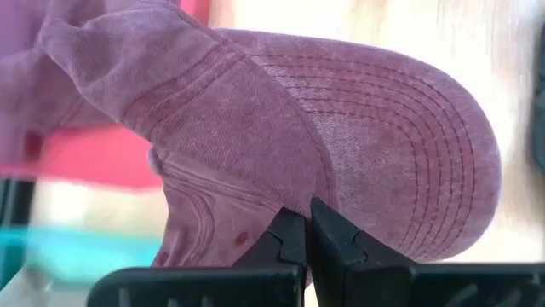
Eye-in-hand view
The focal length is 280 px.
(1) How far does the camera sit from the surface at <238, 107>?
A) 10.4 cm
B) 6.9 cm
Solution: A) 10.4 cm
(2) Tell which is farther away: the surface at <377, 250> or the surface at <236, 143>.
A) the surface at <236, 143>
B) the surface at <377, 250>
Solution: A) the surface at <236, 143>
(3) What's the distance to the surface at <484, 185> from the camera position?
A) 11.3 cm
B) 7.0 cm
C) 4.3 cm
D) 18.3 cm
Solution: A) 11.3 cm
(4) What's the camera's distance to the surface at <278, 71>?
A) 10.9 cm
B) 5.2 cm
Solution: A) 10.9 cm
